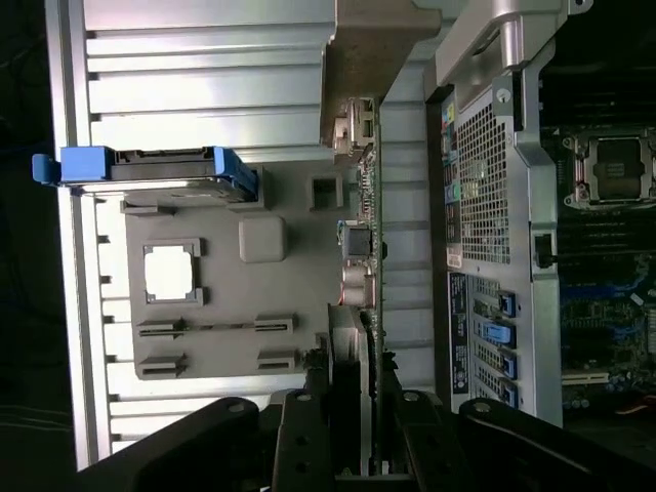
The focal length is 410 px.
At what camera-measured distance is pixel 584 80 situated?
37.8 cm

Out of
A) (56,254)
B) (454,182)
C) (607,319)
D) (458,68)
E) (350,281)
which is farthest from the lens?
(56,254)

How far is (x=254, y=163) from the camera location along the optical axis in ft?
1.259

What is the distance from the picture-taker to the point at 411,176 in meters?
0.398

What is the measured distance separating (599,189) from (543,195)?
0.203 meters

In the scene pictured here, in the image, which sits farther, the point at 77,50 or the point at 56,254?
the point at 56,254

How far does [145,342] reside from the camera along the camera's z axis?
390 mm

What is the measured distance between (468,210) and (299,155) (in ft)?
0.556

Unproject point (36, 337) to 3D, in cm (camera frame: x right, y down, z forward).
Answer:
(-88.8, 26.5, 122.0)

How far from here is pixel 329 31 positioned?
1.287 feet

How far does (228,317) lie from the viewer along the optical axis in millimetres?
394

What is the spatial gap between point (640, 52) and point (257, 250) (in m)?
0.368

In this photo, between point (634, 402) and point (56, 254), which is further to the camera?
point (56, 254)

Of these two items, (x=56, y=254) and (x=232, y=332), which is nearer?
(x=232, y=332)

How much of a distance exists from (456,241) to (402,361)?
0.439ft

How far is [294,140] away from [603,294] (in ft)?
1.099

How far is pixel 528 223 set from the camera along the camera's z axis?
0.235m

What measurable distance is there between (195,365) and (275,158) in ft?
0.715

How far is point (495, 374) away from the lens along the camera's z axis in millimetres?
300

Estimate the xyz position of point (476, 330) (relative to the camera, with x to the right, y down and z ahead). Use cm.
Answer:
(13.7, 7.3, 36.9)

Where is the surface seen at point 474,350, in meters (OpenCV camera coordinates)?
(0.136, 0.092, 0.372)

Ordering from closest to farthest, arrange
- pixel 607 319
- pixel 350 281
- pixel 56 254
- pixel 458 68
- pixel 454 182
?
pixel 350 281 → pixel 458 68 → pixel 454 182 → pixel 607 319 → pixel 56 254

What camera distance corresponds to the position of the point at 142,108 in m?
0.395
